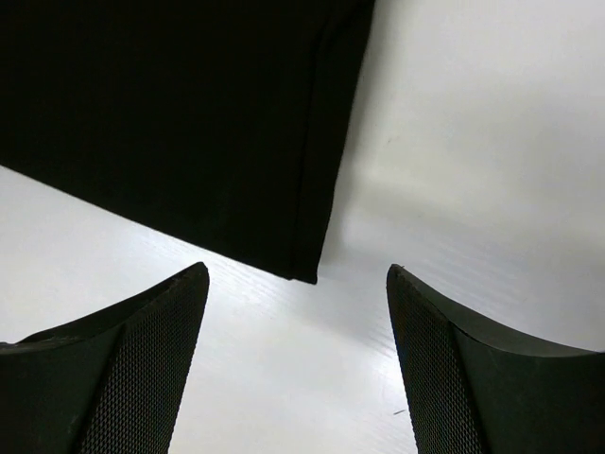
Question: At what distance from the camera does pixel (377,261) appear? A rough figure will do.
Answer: That's 21 centimeters.

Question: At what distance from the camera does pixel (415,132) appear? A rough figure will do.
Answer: That's 19 centimeters.

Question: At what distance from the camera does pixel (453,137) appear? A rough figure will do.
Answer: That's 19 centimeters.

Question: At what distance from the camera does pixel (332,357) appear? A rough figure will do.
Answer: That's 23 centimeters.

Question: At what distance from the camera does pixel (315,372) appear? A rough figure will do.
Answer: That's 23 centimeters.

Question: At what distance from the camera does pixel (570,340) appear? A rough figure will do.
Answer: That's 20 centimeters.

